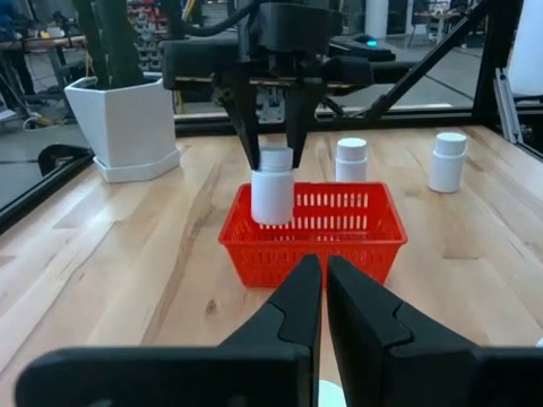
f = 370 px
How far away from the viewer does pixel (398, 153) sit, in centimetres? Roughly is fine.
The depth is 61 centimetres.
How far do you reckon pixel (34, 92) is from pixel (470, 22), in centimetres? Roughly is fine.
About 399 centimetres.
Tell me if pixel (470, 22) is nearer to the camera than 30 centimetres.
no
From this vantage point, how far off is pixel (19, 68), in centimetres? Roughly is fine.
Depth: 348 centimetres.
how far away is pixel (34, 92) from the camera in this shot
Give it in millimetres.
Estimated at 3593 millimetres.
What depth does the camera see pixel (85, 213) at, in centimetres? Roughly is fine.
49 centimetres.
